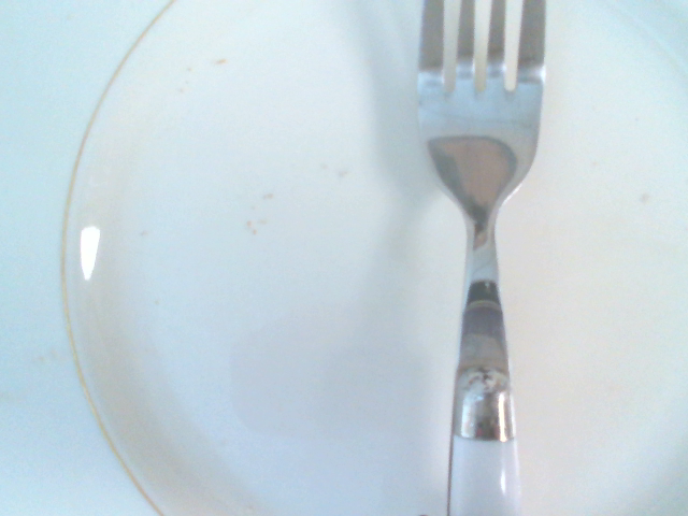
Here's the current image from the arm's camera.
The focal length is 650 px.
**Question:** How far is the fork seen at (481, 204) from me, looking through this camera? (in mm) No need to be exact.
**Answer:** 158

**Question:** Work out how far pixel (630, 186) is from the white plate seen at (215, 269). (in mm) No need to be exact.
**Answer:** 108

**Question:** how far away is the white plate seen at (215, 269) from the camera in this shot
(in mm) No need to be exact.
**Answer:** 172

